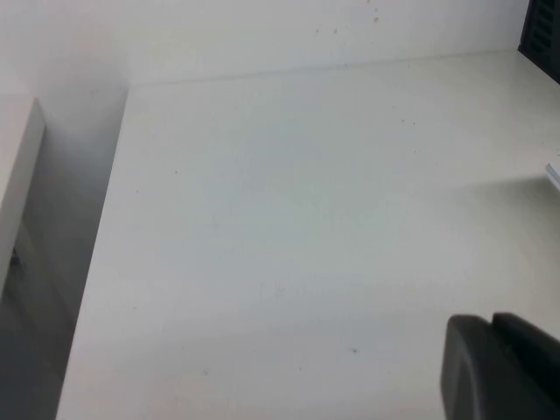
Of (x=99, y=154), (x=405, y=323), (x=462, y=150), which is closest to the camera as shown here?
(x=405, y=323)

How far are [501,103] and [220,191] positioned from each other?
282 mm

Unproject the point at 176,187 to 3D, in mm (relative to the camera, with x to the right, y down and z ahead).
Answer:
(-80, -23, 422)

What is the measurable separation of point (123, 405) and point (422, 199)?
0.248 meters

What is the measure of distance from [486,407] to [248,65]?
0.525m

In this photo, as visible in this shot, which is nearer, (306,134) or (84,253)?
(306,134)

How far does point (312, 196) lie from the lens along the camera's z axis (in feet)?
1.326

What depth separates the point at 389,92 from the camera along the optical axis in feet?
1.729

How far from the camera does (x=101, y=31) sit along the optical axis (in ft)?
1.705

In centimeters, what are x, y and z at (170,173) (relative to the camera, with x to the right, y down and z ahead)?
(-8.8, -3.6, 43.7)

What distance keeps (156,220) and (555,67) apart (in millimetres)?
420

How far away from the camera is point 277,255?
1.167 ft

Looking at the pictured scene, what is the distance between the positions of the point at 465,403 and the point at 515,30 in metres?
0.578

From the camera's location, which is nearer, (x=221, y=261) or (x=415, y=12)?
(x=221, y=261)

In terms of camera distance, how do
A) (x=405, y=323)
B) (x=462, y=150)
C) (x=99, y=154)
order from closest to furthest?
(x=405, y=323), (x=462, y=150), (x=99, y=154)

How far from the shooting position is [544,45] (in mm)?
541

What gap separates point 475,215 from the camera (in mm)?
377

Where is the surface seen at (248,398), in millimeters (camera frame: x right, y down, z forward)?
(-15, 95, 276)

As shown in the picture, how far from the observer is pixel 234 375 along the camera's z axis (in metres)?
0.287

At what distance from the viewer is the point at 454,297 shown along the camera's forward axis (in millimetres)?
319

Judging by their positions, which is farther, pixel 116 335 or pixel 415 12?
pixel 415 12

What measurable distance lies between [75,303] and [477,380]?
745 mm

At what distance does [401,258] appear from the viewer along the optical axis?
34.8cm
